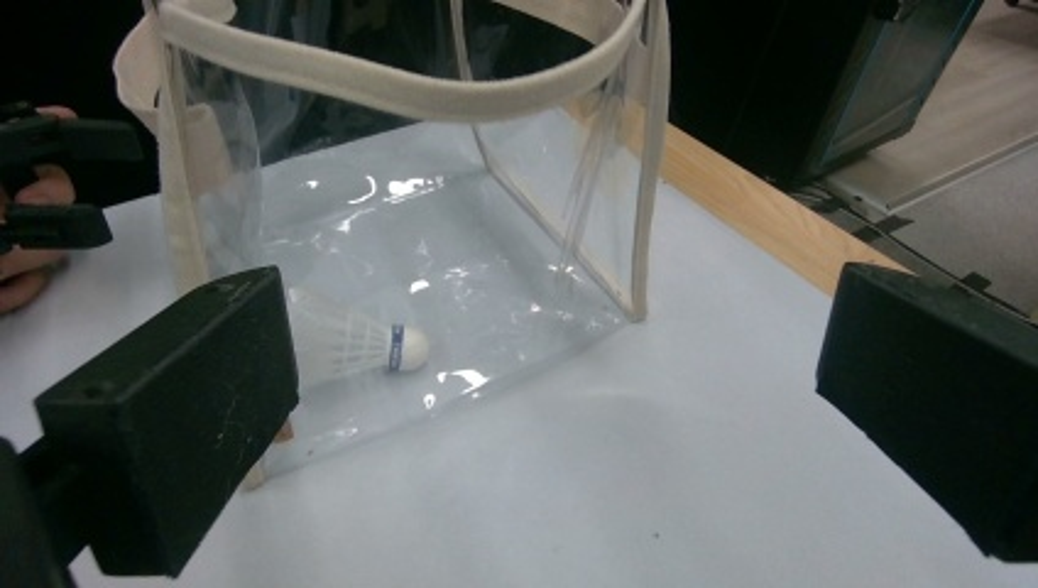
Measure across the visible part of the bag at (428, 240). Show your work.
Actual span ≈ 22.6 cm
Opposite edges: (170, 240), (647, 240)
Span in pixels = 647 − 170 = 477 px
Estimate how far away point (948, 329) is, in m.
0.069
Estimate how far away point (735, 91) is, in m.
1.389
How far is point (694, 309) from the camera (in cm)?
34.9
